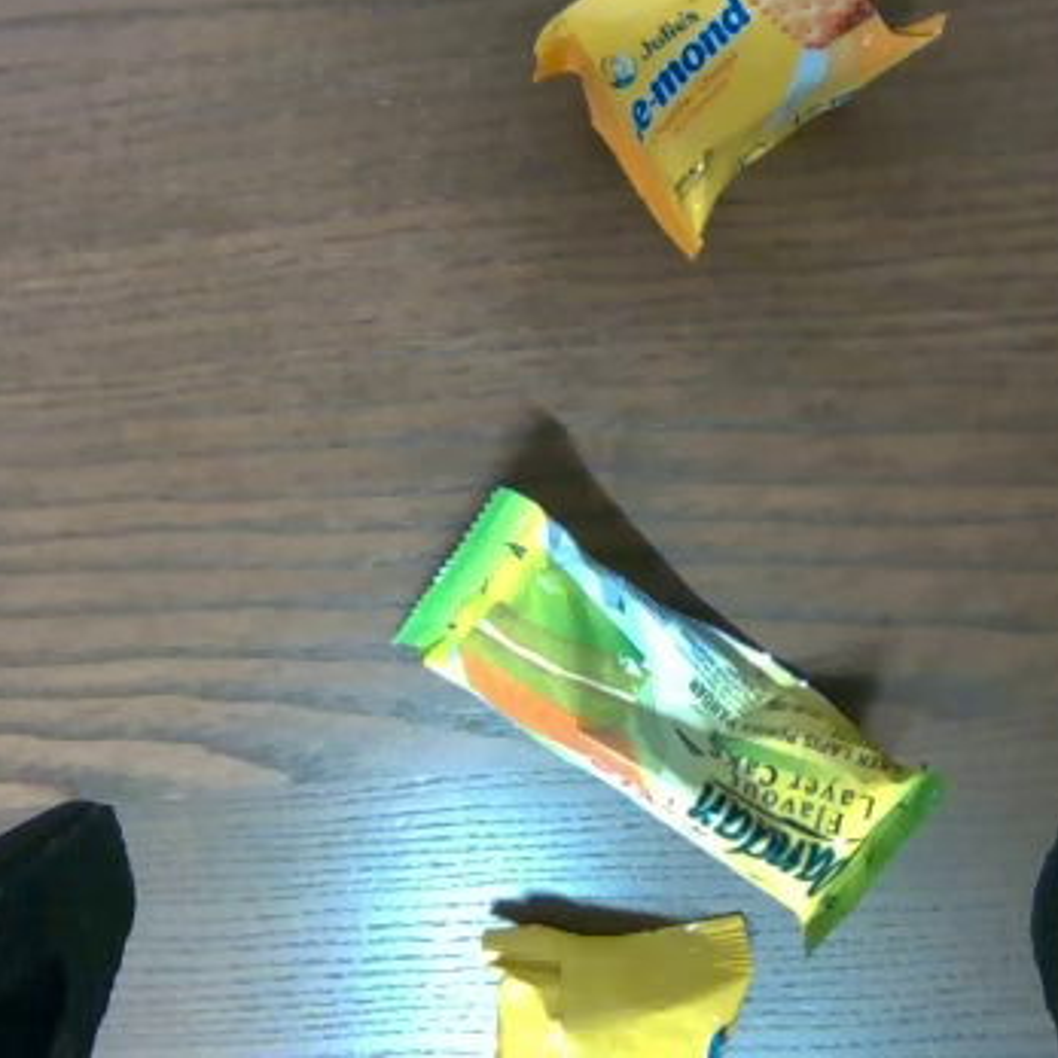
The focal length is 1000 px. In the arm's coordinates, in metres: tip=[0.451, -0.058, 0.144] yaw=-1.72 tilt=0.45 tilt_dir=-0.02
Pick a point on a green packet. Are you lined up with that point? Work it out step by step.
Green packet: pixel (672, 708)
Where the gripper would land: (605, 660)
Gap right in the image ≈ 0.015 m
Gap up in the image ≈ -0.012 m
Image right, in the arm's axes = (cos(yaw), sin(yaw)) = (cos(-1.72), sin(-1.72)) = (-0.149, -0.989)
Image up, in the arm's axes = (-sin(yaw), cos(yaw)) = (0.989, -0.149)
Move = gap right × image right + gap up × image up = 0.015 × (-0.149, -0.989) + (-0.012) × (0.989, -0.149) = (-0.014, -0.013) m
New position = tip + move = (0.451, -0.058) + (-0.014, -0.013) = (0.437, -0.071) m
Length of the move = √((-0.014)² + (-0.013)²) = 0.019 m
Lined up (within 0.02 m)? 0.019 < 0.02, so yes
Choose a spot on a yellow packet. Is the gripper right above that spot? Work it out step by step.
Yellow packet: pixel (605, 995)
Where the gripper would land: (605, 660)
Gap right in the image ≈ 0.000 m
Gap up in the image ≈ -0.079 m
Image right, in the arm's axes = (cos(yaw), sin(yaw)) = (cos(-1.72), sin(-1.72)) = (-0.149, -0.989)
Image up, in the arm's axes = (-sin(yaw), cos(yaw)) = (0.989, -0.149)
Move = gap right × image right + gap up × image up = 0.000 × (-0.149, -0.989) + (-0.079) × (0.989, -0.149) = (-0.078, 0.012) m
New position = tip + move = (0.451, -0.058) + (-0.078, 0.012) = (0.373, -0.046) m
Length of the move = √((-0.078)² + 0.012²) = 0.079 m
Lined up (within 0.02 m)? 0.079 ≥ 0.02, so no
